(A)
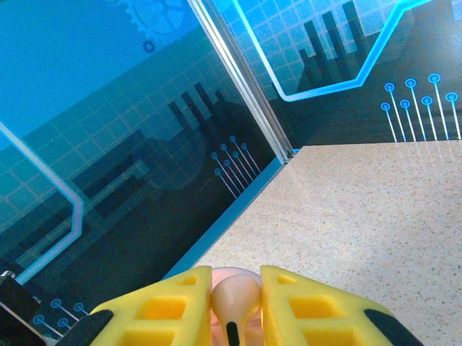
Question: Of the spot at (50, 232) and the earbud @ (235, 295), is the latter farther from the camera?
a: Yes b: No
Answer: b

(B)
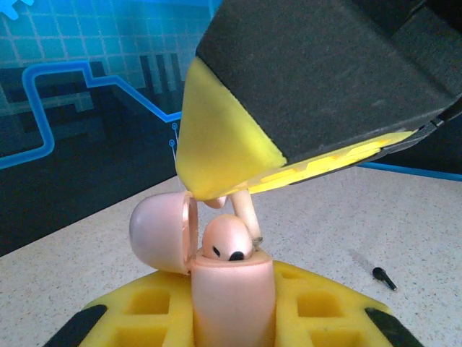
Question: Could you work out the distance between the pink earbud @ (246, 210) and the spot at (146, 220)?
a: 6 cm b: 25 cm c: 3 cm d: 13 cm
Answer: c

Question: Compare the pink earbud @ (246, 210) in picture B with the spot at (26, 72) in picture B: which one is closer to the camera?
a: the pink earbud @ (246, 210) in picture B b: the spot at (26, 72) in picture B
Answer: a

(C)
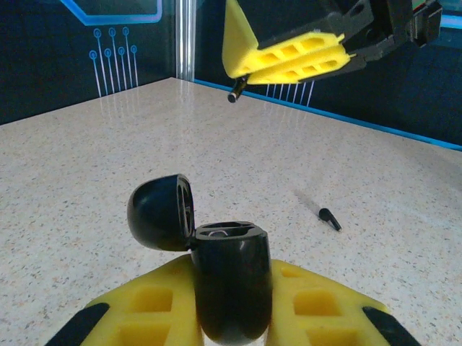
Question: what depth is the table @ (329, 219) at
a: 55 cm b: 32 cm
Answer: b

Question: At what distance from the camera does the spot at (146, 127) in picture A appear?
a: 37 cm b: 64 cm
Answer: b

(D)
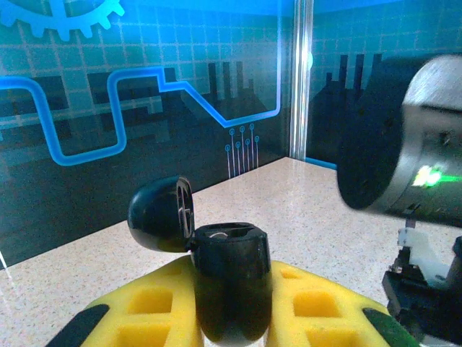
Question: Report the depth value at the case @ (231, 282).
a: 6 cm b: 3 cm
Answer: a

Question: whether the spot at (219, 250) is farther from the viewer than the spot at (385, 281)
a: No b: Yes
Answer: a

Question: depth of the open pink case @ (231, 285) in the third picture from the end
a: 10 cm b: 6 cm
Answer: b

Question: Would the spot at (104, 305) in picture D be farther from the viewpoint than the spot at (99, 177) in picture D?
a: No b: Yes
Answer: a

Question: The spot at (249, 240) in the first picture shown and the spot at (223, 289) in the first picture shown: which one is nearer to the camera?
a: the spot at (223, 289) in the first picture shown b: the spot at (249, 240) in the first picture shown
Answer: a

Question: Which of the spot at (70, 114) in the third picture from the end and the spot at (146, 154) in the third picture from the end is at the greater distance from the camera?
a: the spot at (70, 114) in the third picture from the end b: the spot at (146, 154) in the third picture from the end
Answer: b

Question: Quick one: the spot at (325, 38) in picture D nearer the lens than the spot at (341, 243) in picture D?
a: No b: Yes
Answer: a

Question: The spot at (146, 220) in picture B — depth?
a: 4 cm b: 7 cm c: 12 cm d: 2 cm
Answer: b

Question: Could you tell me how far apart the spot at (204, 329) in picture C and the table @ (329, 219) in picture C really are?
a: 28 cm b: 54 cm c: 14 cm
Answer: a

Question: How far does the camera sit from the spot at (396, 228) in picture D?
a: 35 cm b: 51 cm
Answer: b

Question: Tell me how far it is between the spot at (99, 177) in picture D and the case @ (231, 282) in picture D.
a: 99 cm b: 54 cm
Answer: b

